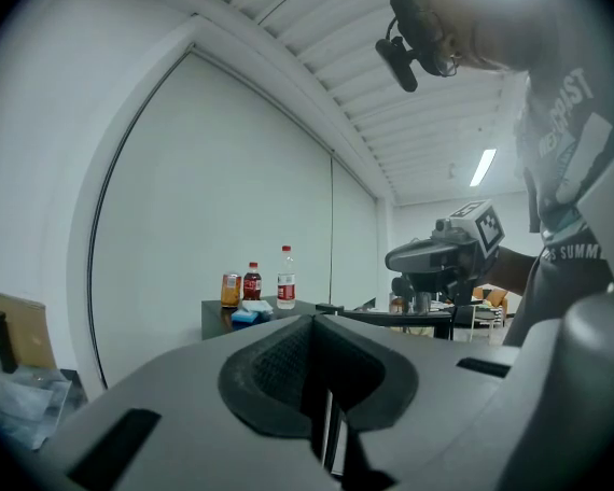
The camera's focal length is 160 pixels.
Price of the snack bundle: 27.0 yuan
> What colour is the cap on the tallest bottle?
The cap on the tallest bottle is red.
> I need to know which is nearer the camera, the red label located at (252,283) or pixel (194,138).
The red label located at (252,283)
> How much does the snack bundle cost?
The snack bundle costs 27.0 yuan.
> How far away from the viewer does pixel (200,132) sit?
73.0 centimeters
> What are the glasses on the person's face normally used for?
Glasses are normally worn to help someone see more clearly.
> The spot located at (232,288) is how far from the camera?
52.4 centimeters
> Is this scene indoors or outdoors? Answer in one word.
Indoors
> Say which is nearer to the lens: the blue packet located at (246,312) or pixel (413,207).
The blue packet located at (246,312)
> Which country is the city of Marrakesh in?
Marrakesh is in Morocco.
